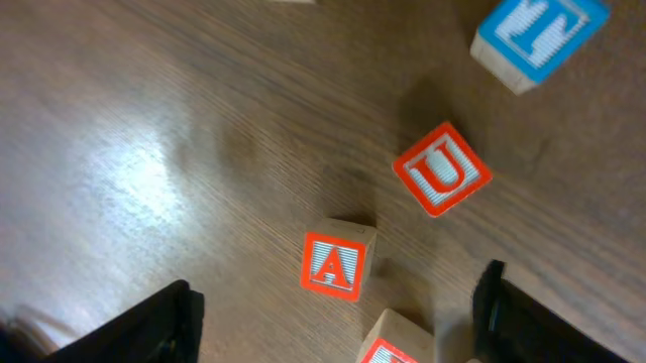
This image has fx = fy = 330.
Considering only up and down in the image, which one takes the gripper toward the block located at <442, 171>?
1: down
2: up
2
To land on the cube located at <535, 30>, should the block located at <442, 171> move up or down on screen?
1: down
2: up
2
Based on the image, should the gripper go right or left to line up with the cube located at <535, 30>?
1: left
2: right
2
